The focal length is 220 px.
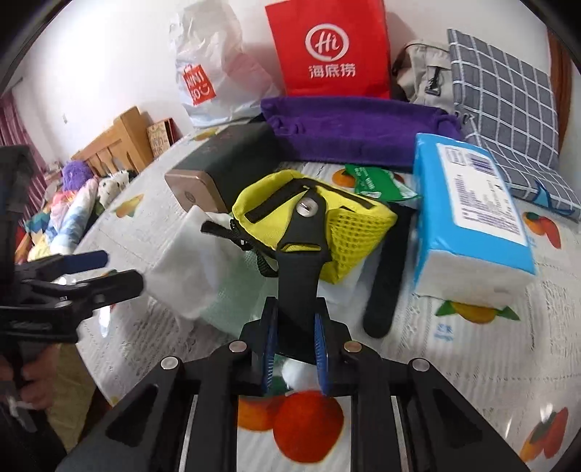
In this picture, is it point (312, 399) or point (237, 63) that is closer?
point (312, 399)

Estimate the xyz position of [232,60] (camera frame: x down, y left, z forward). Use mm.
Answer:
(-381, 128, 326)

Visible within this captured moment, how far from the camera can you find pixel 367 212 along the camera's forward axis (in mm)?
127

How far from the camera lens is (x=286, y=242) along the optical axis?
0.111 m

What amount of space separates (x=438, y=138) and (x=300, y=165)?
6.80 inches

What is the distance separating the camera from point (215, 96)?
15.00 inches

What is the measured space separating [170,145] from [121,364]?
86.2 cm

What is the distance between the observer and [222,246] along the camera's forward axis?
15.7cm

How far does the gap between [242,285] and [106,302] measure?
94 millimetres

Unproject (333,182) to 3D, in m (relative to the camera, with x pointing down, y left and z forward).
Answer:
(-0.073, -0.043, 0.242)

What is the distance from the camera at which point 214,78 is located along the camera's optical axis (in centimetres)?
34.4

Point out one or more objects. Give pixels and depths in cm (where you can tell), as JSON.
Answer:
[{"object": "checked cushion", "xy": [508, 109]}, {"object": "blue tissue pack", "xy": [468, 218], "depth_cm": 10.9}, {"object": "green packet", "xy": [378, 182], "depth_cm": 18.5}, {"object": "yellow mesh pouch", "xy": [349, 232]}]

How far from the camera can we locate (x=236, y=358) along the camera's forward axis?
70 mm

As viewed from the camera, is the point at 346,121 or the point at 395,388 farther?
the point at 346,121

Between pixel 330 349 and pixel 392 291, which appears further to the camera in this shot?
pixel 392 291

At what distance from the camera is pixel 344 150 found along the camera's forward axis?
242 mm

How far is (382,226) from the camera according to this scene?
0.119m

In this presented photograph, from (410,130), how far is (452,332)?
12.19 inches
